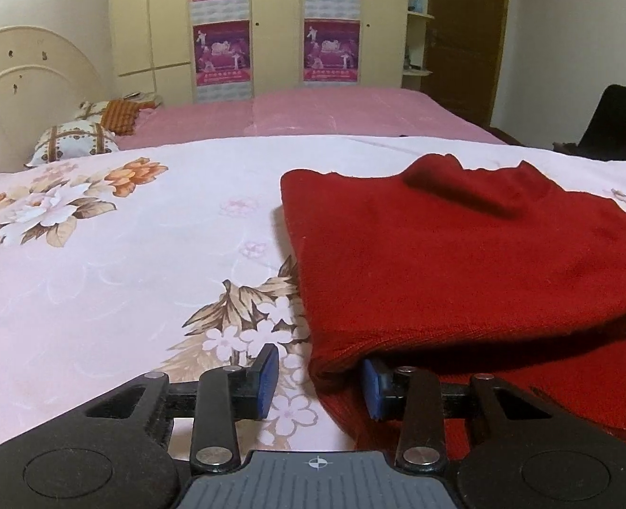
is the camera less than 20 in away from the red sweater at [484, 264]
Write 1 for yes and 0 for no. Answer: 1
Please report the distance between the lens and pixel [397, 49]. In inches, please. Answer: Roughly 91.2 in.
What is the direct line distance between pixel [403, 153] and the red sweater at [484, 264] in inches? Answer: The distance is about 8.4 in.
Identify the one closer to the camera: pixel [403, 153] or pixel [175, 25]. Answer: Should be pixel [403, 153].
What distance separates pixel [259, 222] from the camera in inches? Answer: Around 9.9 in.
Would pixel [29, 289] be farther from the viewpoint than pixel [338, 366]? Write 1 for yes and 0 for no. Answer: 1
